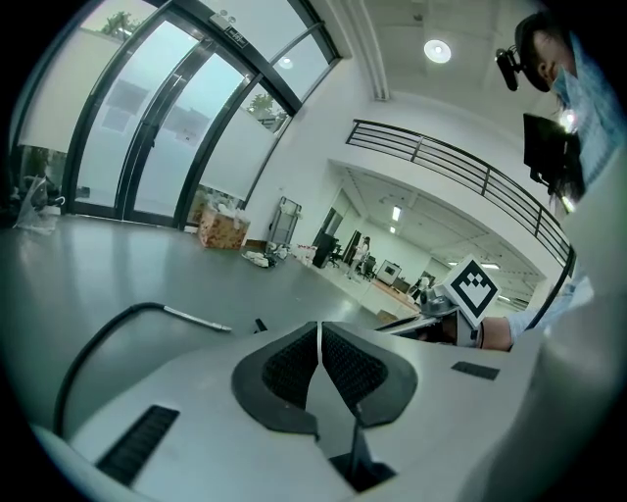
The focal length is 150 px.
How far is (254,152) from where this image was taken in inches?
80.16

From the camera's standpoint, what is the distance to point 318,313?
69.63 inches

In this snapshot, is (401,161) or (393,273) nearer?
(401,161)

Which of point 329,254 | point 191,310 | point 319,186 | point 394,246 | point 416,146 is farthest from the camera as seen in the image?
point 394,246

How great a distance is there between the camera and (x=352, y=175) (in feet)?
13.018

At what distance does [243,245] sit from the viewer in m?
2.511

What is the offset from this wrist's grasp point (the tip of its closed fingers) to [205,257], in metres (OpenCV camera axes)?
(-1.362, 0.015, 1.434)

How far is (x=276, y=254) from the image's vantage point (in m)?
2.896

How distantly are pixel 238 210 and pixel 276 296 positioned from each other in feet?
4.674

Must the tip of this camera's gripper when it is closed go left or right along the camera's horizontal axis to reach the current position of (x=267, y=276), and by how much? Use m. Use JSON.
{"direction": "left", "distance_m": 0.697}

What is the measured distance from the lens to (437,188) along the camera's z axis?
2110 millimetres

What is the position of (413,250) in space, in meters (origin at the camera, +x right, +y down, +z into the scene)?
(4.120, -0.051, 5.783)

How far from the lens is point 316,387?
79.4 centimetres

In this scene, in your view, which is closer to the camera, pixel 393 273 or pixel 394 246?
pixel 393 273

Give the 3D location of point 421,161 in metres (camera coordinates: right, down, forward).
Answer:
(2.044, -1.786, 2.327)

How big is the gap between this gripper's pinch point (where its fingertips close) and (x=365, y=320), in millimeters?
2463

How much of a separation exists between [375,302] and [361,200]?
393.4 cm

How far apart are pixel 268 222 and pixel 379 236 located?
5074 millimetres

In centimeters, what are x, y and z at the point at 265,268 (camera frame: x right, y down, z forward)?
(-80.5, 25.1, 218.7)

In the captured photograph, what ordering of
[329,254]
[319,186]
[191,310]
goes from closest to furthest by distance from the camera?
[191,310] → [319,186] → [329,254]

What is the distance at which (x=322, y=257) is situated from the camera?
4586mm

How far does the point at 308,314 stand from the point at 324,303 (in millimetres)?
501

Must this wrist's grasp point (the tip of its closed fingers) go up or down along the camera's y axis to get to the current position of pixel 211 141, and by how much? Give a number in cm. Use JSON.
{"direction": "up", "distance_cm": 149.4}

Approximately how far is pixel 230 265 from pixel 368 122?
4069 millimetres

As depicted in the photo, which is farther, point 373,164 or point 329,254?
point 329,254

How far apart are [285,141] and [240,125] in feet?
2.526

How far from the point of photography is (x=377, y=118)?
273.1 cm
